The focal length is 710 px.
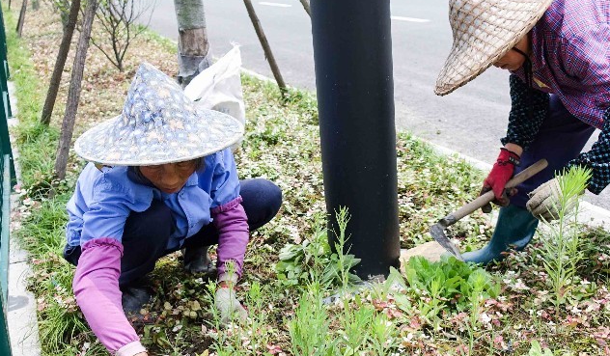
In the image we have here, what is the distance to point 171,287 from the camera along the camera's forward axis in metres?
2.94

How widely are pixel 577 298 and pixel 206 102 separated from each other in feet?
7.43

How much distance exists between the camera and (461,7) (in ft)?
7.59

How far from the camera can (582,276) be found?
8.27 ft

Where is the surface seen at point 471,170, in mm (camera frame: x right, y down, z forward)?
(927, -43, 3927)

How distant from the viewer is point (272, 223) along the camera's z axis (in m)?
3.38

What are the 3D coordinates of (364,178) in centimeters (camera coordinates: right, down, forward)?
(22, 0, 260)

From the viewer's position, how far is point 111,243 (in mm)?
2352

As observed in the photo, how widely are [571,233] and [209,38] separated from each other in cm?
973

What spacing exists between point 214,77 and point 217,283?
1.86 meters

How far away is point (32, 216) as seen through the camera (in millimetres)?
3823

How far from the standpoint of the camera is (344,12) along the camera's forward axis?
95.7 inches

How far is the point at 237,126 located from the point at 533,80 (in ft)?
3.50

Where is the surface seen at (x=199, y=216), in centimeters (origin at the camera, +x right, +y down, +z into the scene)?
(-39, 14, 265)

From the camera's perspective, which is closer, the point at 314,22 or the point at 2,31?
the point at 314,22

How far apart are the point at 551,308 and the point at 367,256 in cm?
69

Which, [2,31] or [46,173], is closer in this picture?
[46,173]

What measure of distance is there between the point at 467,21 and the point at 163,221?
4.10 feet

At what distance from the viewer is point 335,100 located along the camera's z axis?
8.35 feet

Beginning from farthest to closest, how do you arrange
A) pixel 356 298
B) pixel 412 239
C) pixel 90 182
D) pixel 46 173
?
pixel 46 173 → pixel 412 239 → pixel 90 182 → pixel 356 298

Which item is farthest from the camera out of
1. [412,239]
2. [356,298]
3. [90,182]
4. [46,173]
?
[46,173]

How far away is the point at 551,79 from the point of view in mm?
2363

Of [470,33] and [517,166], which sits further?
[517,166]
